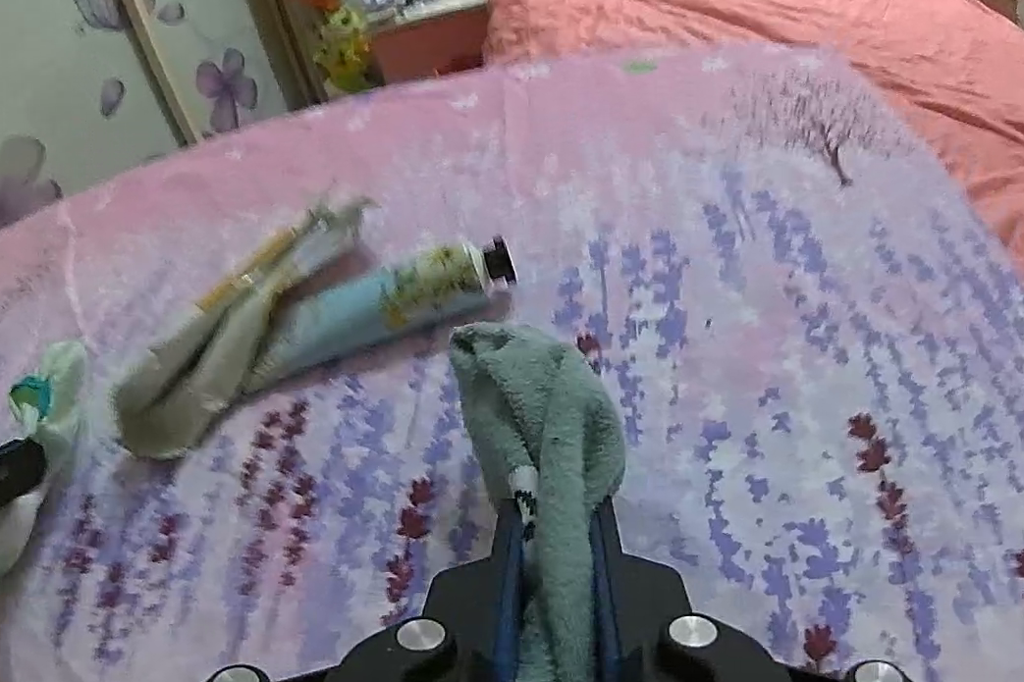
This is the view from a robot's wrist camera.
- narrower than 10 millimeters, the tube at (452, 280)?
- no
- Give the depth of the tube at (452, 280) relative to the camera. Give it in millimetres.
- 197 millimeters
